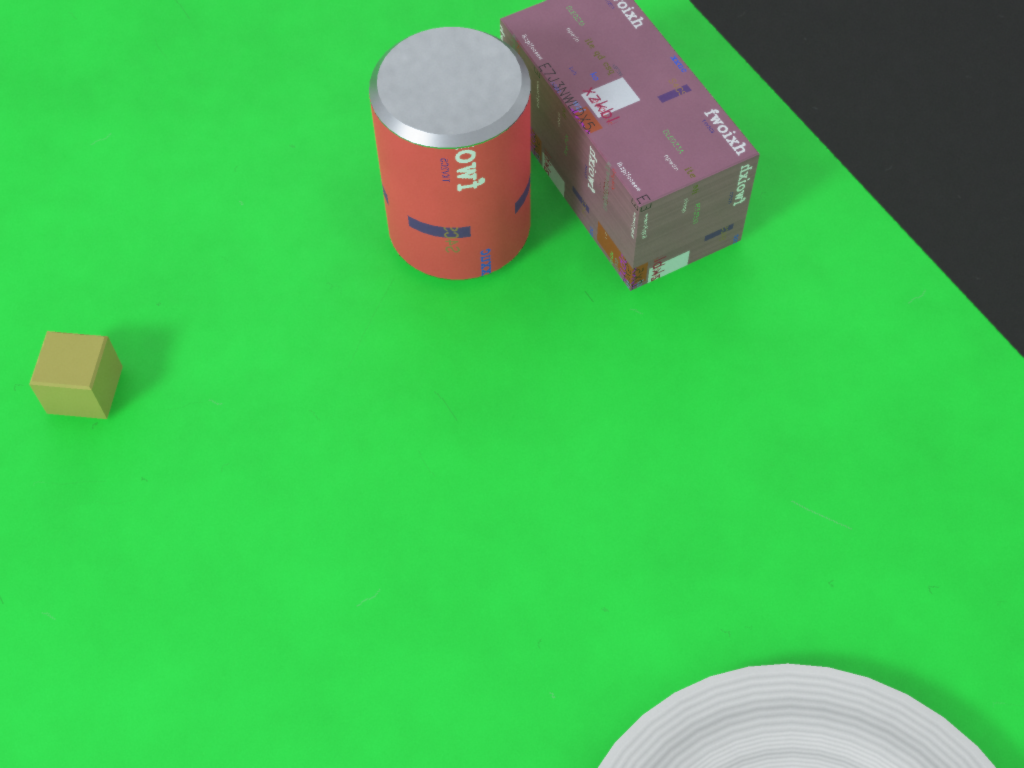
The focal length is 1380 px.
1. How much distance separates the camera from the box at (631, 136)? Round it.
Depth: 66 centimeters.
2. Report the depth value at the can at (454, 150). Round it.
That's 61 centimeters.
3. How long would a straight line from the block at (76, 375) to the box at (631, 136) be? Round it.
About 29 centimeters.
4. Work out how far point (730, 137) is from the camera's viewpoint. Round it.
66 centimeters, roughly.
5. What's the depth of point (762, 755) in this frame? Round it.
That's 57 centimeters.
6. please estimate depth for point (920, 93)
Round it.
Depth: 188 centimeters.
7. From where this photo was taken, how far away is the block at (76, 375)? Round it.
64 centimeters or so.
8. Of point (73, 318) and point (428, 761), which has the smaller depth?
That's point (428, 761).
